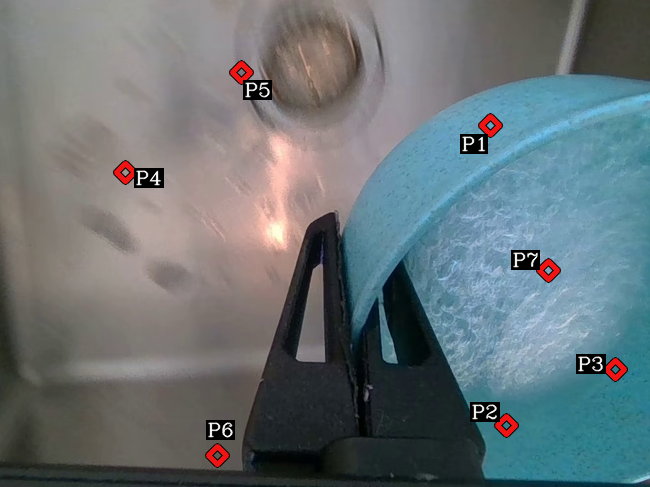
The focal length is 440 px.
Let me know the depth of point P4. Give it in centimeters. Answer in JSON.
{"result_cm": 32.3}
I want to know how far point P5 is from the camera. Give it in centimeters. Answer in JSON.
{"result_cm": 32.7}
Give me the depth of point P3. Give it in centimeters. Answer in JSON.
{"result_cm": 14.4}
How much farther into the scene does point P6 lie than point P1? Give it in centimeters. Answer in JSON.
{"result_cm": 25.4}
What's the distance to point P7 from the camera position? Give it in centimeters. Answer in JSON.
{"result_cm": 15.3}
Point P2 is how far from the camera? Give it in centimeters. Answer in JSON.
{"result_cm": 14.7}
